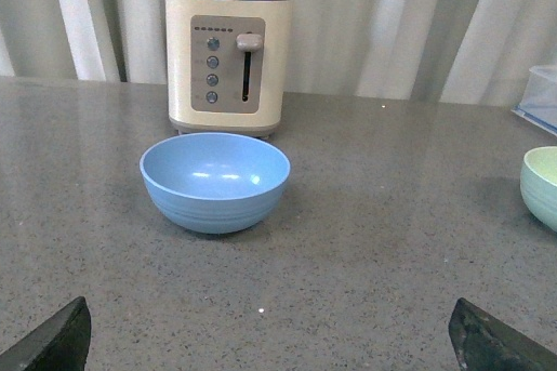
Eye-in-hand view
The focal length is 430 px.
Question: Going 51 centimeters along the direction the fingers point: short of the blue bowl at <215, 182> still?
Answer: nope

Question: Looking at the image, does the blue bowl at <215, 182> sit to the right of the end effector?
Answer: nope

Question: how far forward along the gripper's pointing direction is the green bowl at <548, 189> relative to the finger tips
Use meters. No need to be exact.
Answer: 0.27 meters or so.

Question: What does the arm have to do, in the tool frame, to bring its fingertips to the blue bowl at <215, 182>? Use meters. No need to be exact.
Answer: Measured from the fingertips in the gripper's own frame, the blue bowl at <215, 182> lies 0.02 meters to the left, 0.12 meters down and 0.33 meters forward.

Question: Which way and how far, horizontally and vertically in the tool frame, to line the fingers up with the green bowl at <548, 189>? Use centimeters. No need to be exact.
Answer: To center the green bowl at <548, 189> on the tool axis, the gripper moves 28 centimeters to the right and 9 centimeters down.

